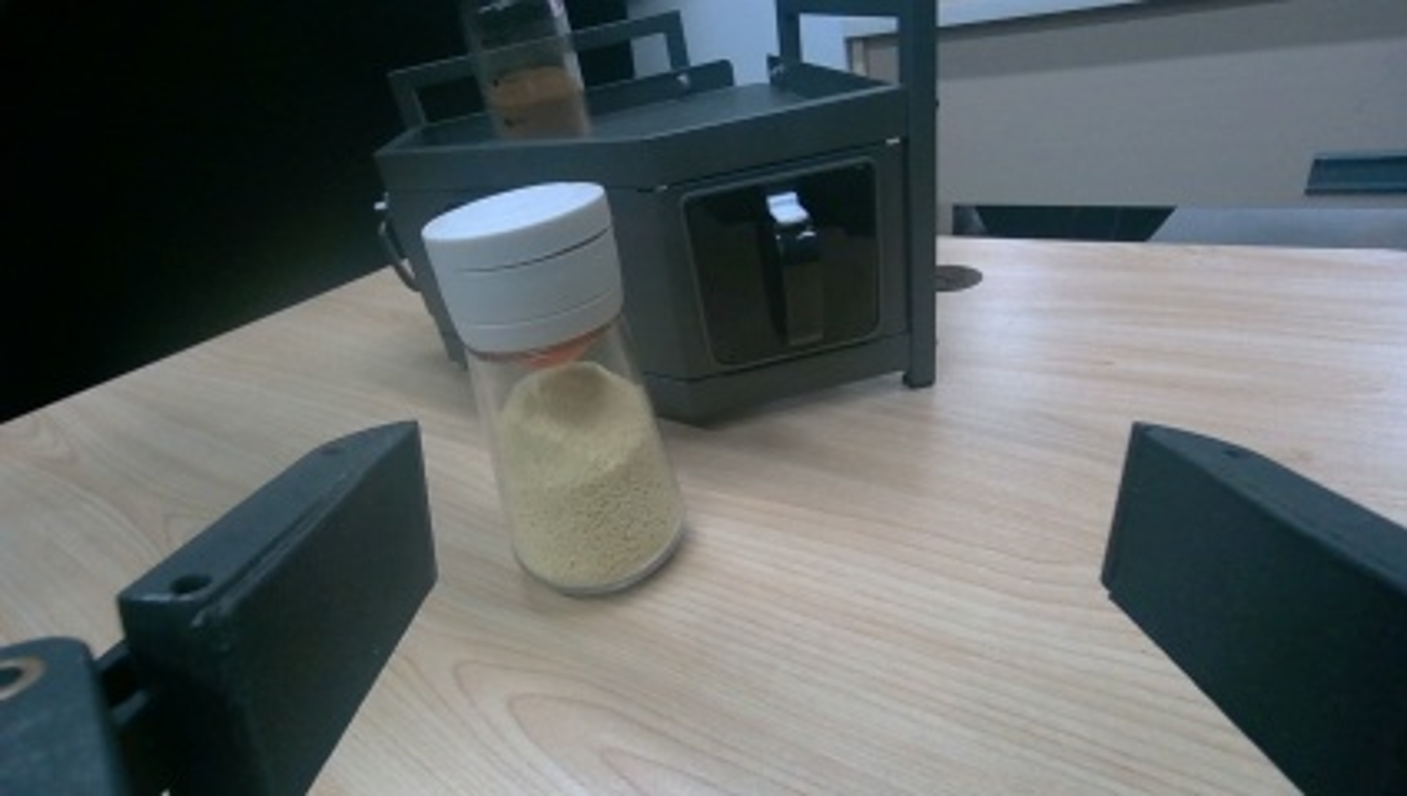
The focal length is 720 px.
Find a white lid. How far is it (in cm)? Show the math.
Position in the image: (525, 260)
Edge pixels: (443, 297), (613, 240)
Span in pixels = √((613 − 443)² + (297 − 240)²) = 179 px
Actual span ≈ 6.0 cm
Depth = focal length × actual span ÷ span in pixels = 720 × 6.0 ÷ 179 = 24.1 cm
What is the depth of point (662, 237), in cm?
33.7
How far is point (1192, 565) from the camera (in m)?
0.08
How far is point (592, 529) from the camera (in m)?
0.27
